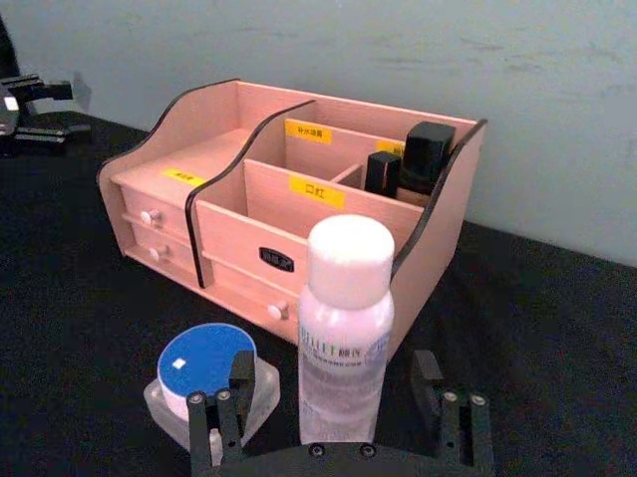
Query: Does pixel <133, 314> appear closer to the camera than pixel <532, 272> in this picture? Write 1 for yes and 0 for no.
Result: 1
Query: Does pixel <474, 379> appear closer to the camera than pixel <485, 188> in this picture? Write 1 for yes and 0 for no.
Result: 1
Query: Does pixel <176, 295> appear closer to the camera than pixel <454, 426> in this picture? Write 1 for yes and 0 for no.
Result: 0
Query: From this vantage point, how far off is pixel <95, 228> in mm?
Result: 430 mm
